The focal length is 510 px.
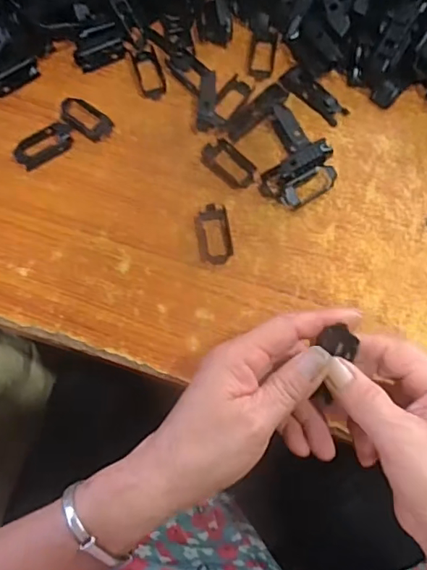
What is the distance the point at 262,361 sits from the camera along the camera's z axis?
29.3cm

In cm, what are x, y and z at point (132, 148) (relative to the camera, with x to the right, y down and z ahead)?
(-6.9, -11.5, 43.6)

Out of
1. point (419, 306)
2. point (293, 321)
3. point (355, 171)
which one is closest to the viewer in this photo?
point (293, 321)

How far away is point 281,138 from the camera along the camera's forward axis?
0.436 m

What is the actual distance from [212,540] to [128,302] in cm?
21.7

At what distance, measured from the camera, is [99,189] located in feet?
1.380

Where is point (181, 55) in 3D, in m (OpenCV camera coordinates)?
(-0.028, -0.205, 0.461)

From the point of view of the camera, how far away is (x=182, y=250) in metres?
0.402

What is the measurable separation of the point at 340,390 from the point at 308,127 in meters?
0.252

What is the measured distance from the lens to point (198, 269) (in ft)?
1.303

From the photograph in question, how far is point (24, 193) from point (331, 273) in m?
0.255

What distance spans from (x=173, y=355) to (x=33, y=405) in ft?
0.817

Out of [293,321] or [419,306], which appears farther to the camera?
[419,306]

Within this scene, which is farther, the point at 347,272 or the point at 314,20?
the point at 314,20

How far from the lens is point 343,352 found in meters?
0.305

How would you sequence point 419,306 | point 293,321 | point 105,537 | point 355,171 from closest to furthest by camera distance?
point 105,537 < point 293,321 < point 419,306 < point 355,171

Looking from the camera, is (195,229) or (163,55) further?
(163,55)

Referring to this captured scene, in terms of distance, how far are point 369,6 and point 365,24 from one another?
0.044 ft

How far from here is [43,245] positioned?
0.406 meters

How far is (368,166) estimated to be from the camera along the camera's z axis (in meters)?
0.428

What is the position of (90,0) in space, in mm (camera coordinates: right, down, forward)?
(-104, -241, 442)

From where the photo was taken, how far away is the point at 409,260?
397mm

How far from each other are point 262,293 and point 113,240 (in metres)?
0.125
